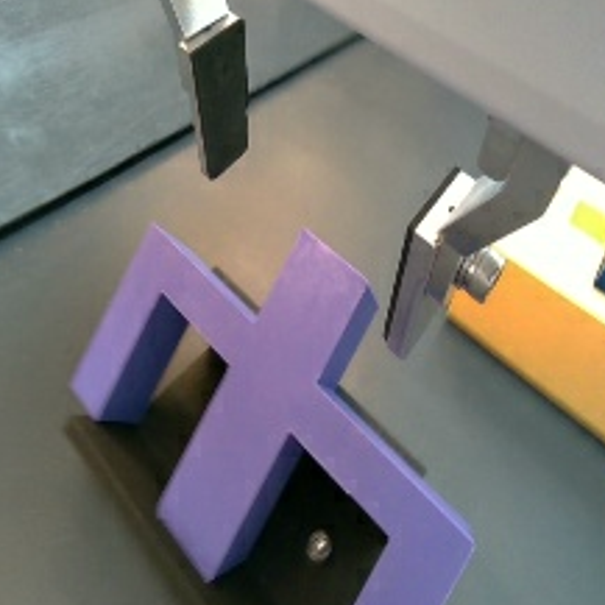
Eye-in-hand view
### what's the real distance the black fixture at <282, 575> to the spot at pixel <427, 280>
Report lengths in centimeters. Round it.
Around 12 cm, point to point.

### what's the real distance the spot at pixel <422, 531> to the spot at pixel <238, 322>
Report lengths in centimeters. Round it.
Around 8 cm, point to point.

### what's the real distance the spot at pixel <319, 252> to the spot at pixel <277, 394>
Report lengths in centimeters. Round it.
Around 4 cm, point to point.

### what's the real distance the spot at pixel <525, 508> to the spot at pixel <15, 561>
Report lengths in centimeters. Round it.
Around 24 cm, point to point.

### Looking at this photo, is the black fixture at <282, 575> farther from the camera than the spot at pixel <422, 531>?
Yep

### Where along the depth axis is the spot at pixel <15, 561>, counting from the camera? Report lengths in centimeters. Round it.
Depth: 18 cm.

